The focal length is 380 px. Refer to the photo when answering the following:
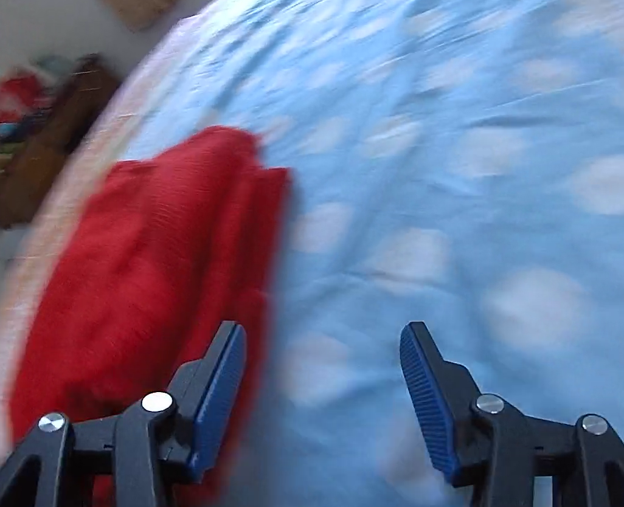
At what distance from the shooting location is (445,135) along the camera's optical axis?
0.521ft

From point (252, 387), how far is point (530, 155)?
146 millimetres

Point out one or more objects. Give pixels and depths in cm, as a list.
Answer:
- red garment (160,277): 15.8 cm

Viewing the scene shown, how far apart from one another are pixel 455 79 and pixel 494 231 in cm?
9.9

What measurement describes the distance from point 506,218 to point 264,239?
0.364ft

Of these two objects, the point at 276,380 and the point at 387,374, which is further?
the point at 276,380

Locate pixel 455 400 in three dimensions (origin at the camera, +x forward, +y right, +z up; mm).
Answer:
(75, 32, -33)

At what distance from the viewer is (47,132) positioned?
1.50 meters

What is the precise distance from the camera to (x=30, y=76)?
163.3 centimetres

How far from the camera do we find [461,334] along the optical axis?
0.11 m

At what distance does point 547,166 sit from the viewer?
121mm

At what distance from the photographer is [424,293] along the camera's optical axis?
0.13 m

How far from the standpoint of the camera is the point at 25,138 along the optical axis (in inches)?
54.11

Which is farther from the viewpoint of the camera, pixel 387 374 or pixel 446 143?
pixel 446 143

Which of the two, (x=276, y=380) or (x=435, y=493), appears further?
(x=276, y=380)

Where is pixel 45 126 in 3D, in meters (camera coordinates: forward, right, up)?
(1.490, -1.386, 0.628)

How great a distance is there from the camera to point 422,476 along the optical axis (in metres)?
0.09

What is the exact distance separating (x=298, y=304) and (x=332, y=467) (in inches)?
2.72
